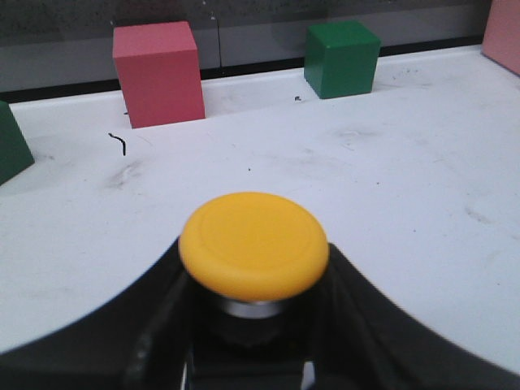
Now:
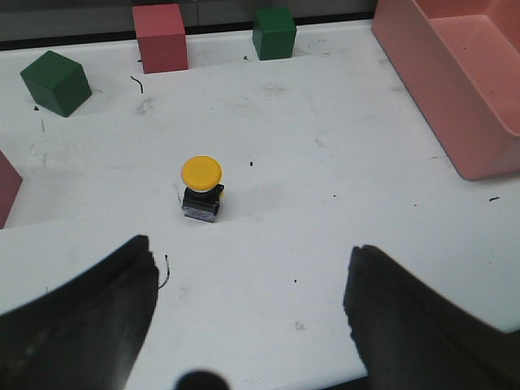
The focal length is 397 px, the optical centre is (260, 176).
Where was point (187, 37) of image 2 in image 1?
[203, 81]
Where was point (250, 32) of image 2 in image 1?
[300, 70]
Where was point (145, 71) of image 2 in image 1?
[133, 125]
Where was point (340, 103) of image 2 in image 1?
[483, 146]
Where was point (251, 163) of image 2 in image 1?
hidden
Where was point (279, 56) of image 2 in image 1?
[352, 91]
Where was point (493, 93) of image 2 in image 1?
out of view
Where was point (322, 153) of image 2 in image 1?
[492, 236]
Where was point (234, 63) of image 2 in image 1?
[280, 106]
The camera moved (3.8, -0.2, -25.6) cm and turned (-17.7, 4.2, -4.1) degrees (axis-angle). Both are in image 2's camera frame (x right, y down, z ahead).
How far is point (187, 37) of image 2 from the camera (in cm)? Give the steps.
In image 1: (203, 81)
Lens distortion: small
Without the rotation = (203, 81) rotated by (17.7, -4.2, 4.1) degrees = (175, -72)
Parallax in y = -72 − 37 = -109 px
Pixels from centre = -72 − 176 = -248 px
Depth = (focal length × move down − pixels from centre × move ahead) / parallax = (397 × (-0.2) − (-248) × (-25.6)) / (-109) = (-79.4 − 6348.8) / (-109) = -6428.2 / (-109) = 59.0 cm
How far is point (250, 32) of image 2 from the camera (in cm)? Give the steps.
In image 1: (300, 70)
Lens distortion: small
Without the rotation = (300, 70) rotated by (17.7, -4.2, 4.1) degrees = (288, -74)
Parallax in y = -74 − 32 = -106 px
Pixels from centre = -74 − 176 = -250 px
Depth = (focal length × move down − pixels from centre × move ahead) / parallax = (397 × (-0.2) − (-250) × (-25.6)) / (-106) = (-79.4 − 6400) / (-106) = -6479.4 / (-106) = 61.1 cm
